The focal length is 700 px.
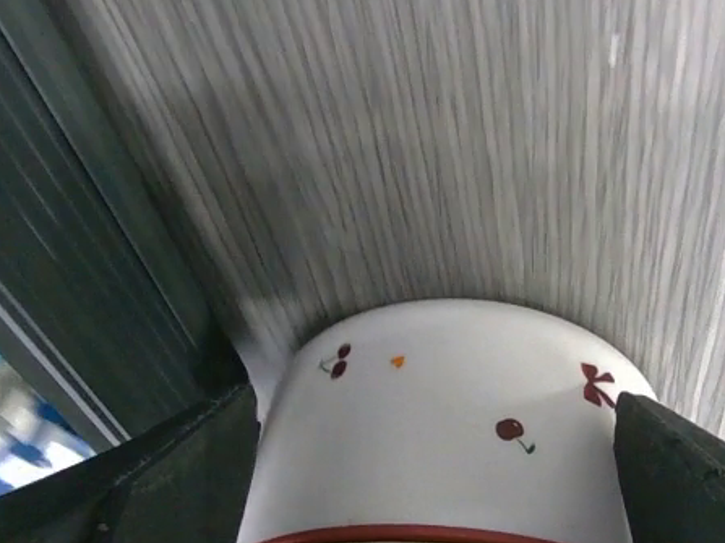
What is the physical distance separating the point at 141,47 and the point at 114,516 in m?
0.090

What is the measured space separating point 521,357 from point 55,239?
0.302 ft

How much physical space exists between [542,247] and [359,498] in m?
0.072

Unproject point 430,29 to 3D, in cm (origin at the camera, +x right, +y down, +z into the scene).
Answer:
(1.3, -4.3, 12.8)

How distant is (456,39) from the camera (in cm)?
12.8

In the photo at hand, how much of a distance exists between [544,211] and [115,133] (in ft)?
0.291

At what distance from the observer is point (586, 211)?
0.491 feet

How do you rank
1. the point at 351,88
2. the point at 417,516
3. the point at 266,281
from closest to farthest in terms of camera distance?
the point at 417,516 → the point at 351,88 → the point at 266,281

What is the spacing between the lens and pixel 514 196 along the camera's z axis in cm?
15.1

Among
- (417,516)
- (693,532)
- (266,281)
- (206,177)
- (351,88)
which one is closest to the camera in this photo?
(693,532)

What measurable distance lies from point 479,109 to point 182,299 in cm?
7.9

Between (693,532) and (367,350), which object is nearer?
(693,532)

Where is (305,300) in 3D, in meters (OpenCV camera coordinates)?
(-0.014, 0.008, 0.185)

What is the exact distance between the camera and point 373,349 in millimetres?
155

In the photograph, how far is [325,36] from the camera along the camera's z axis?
0.436ft

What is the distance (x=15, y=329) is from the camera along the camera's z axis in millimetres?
122

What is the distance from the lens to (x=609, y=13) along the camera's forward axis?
11.9 cm

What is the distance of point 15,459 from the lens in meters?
0.144

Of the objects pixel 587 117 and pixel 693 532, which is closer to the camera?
pixel 693 532

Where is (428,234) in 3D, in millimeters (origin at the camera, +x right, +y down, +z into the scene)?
(16, -9, 163)

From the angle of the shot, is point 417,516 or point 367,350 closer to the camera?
point 417,516

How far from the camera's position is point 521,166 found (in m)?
0.144

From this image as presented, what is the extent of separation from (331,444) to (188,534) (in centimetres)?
3.4
